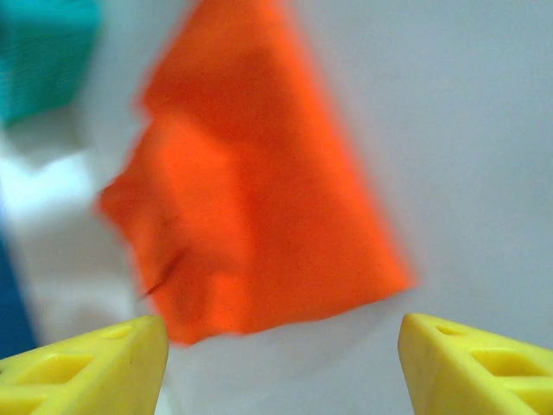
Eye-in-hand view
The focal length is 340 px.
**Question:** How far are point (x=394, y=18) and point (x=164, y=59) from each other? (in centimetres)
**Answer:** 18.6 cm

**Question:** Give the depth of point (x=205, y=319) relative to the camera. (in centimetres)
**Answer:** 34.5 cm

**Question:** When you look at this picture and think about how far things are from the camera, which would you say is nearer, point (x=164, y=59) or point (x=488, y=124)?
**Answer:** Point (x=488, y=124)

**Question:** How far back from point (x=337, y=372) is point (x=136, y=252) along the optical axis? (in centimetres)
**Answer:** 16.1 cm

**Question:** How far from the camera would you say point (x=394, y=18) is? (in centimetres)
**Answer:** 17.1 cm

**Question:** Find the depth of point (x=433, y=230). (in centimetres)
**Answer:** 17.9 cm

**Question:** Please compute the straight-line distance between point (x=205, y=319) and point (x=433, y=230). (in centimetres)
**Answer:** 24.9 cm

